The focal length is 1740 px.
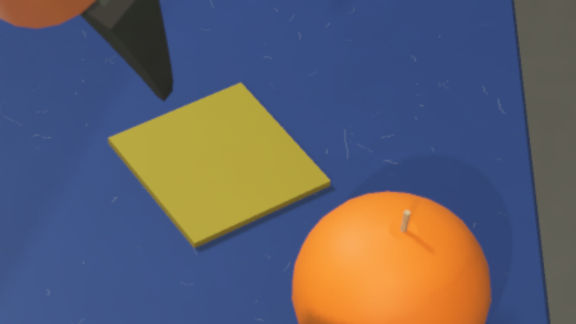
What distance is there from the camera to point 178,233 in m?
0.75

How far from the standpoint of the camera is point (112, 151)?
30.67 inches

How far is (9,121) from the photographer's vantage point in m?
0.79

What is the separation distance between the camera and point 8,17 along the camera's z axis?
436mm

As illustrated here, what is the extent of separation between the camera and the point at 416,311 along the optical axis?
0.65 m

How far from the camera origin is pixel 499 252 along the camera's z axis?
2.488 feet

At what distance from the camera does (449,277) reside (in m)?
0.66
